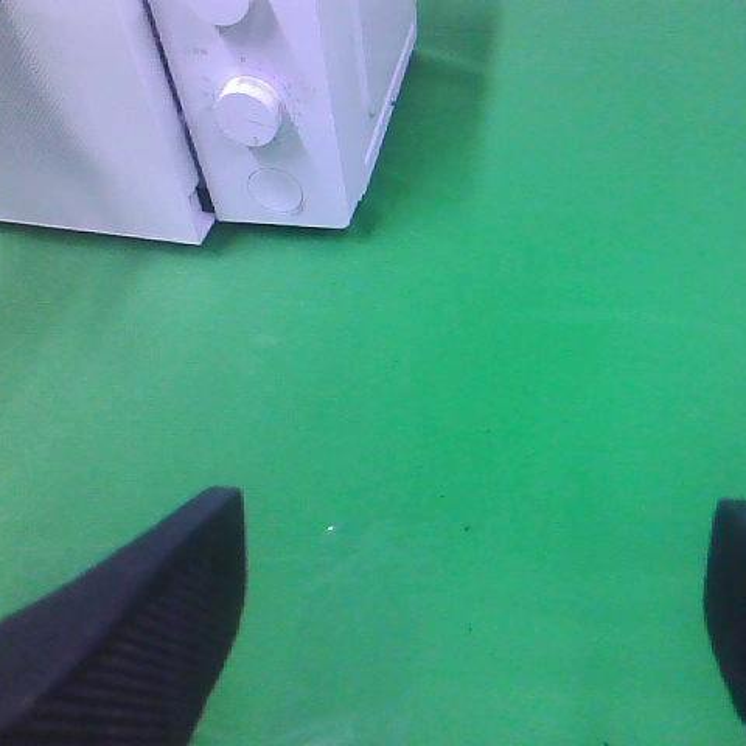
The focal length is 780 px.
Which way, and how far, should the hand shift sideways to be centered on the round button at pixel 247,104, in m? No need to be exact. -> Left by 0.13 m
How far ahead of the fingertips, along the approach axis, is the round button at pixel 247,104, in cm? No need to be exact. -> About 36 cm
